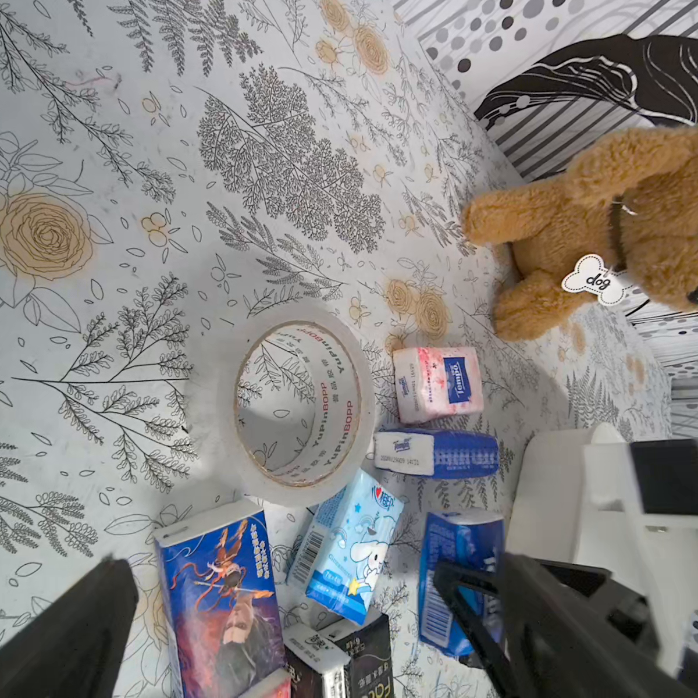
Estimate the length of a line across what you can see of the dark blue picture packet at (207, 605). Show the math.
Real size ≈ 5.2 cm
Endpoints: (167, 612), (276, 595)
Size in pixels = sqrt((276 - 167)^2 + (612 - 595)^2) = 110 px
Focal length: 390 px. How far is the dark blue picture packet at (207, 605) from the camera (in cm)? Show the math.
Distance from the camera = focal length * real size / size in pixels = 390 * 5.2 / 110 = 18.4 cm
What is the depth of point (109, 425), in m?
0.191
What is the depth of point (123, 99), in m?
0.213
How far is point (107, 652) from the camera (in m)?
0.086
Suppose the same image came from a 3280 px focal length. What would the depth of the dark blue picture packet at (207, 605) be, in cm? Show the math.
Distance from the camera = focal length * real size / size in pixels = 3280 * 5.2 / 110 = 155.1 cm
